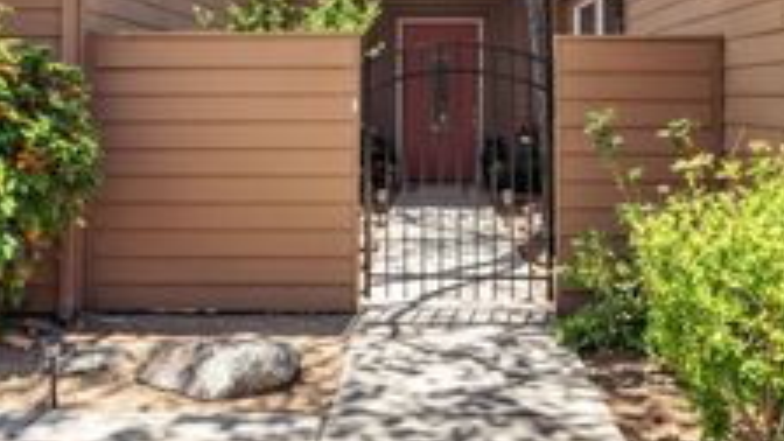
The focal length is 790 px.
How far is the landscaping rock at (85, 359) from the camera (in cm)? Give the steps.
Opposite edges: (59, 362), (117, 359)
Actual size ≈ 33.3 cm
Size in pixels = √((117 - 59)² + (362 - 359)²) = 58 px
Depth = focal length · actual size / size in pixels = 790 · 33.3 / 58 = 453.6 cm
